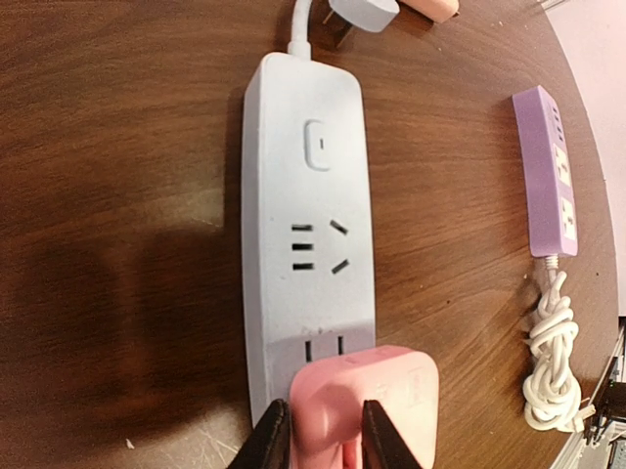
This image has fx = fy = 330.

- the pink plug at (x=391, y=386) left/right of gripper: right
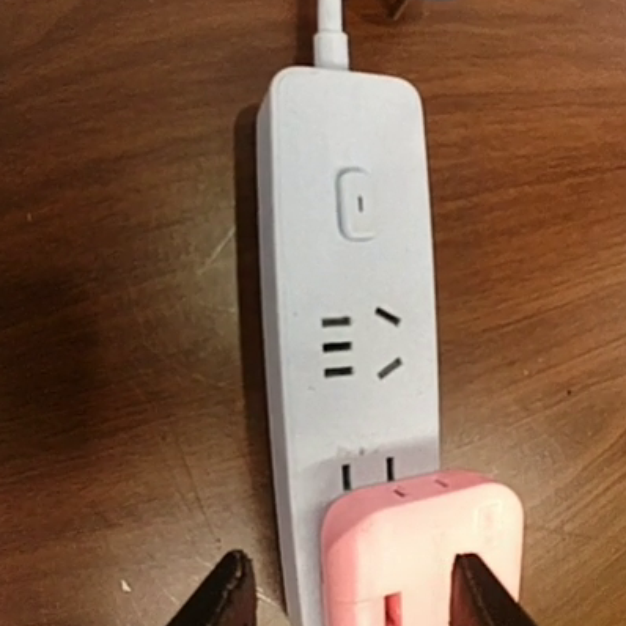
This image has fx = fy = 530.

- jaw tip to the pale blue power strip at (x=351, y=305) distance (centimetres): 6.7
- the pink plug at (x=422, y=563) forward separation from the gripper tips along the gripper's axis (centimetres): 2.3
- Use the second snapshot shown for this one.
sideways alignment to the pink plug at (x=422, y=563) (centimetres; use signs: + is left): -1.8
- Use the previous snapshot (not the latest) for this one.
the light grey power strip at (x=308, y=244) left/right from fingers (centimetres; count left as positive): 0.6
